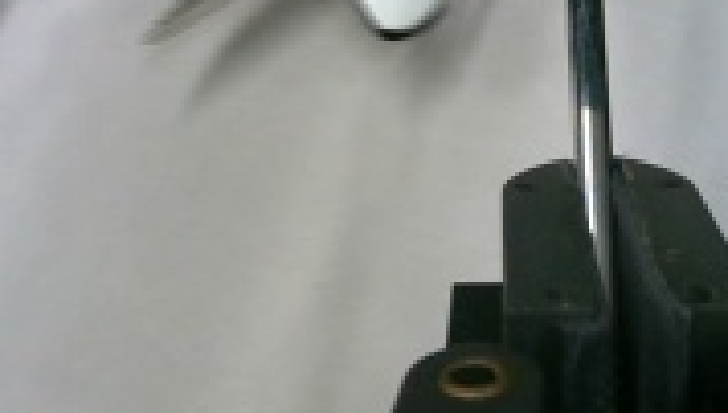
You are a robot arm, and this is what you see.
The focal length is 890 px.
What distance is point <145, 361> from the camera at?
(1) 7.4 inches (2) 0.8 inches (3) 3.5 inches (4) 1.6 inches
1
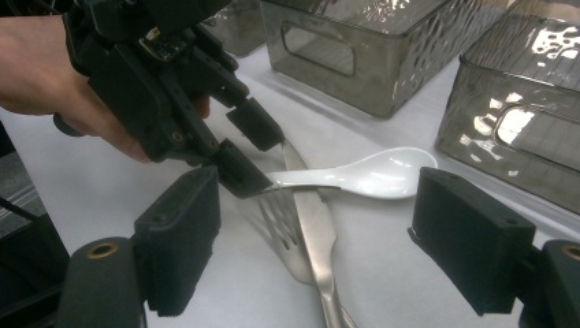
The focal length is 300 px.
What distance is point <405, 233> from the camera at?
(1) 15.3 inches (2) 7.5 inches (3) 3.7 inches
2
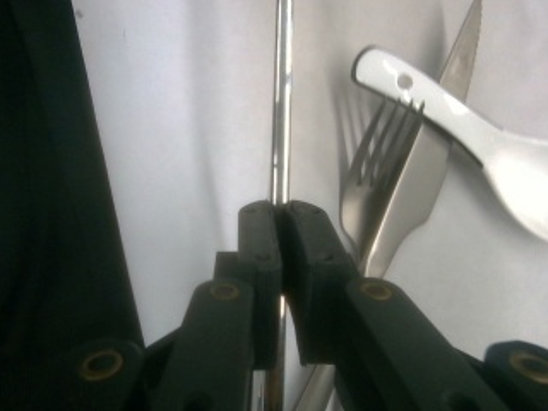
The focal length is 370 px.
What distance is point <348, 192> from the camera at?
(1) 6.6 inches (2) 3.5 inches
1
